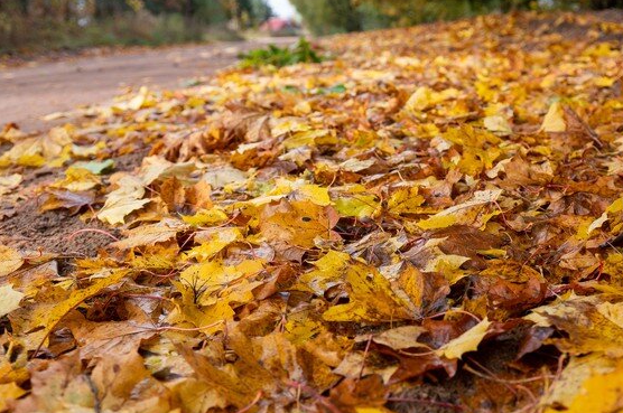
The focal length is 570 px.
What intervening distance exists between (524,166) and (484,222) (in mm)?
385

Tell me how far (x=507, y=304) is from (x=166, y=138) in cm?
178

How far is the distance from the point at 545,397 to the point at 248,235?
0.85 meters

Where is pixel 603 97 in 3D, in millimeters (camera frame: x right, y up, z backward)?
(1356, 508, -2522)

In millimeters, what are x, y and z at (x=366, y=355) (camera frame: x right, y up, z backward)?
(91, -241, -904)

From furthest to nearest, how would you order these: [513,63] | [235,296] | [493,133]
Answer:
[513,63], [493,133], [235,296]

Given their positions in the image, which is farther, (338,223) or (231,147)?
(231,147)

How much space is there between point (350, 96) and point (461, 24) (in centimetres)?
526

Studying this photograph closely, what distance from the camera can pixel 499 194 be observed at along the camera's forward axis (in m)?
1.43

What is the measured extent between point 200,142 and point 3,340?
123 centimetres

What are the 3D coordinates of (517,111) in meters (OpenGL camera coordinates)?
(0.87, 0.40, -2.33)

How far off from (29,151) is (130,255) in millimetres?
1357

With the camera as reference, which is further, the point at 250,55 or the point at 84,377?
the point at 250,55

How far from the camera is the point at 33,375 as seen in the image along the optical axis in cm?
91

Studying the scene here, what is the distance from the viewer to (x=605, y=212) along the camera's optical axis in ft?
4.01

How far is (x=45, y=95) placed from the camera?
490cm

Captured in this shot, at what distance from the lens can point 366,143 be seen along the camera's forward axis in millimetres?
2103

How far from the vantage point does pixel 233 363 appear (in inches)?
36.7

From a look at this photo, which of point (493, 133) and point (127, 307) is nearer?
point (127, 307)

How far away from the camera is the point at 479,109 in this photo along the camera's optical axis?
2.42 m

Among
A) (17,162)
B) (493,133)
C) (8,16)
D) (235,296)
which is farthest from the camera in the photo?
(8,16)

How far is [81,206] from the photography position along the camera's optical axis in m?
1.84

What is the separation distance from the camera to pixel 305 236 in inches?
52.4
